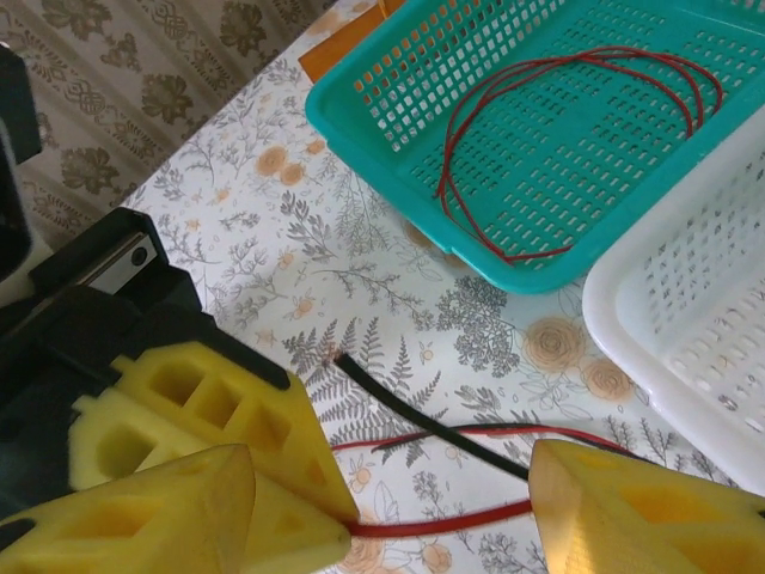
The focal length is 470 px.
Question: If someone looks at this photo as it is, which side, left or right, should they search for the white basket near [675, 293]?
[a] right
[b] left
Answer: a

Question: Suppose the image is mirrored across its vertical midline. Is the white basket near [675, 293] then right or left of centre?
[a] left
[b] right
Answer: a

Question: Splitting the image down the middle and listing items per half, on which half's list, left or right, does the teal basket near [562, 164] not appear?
[a] right
[b] left
Answer: b

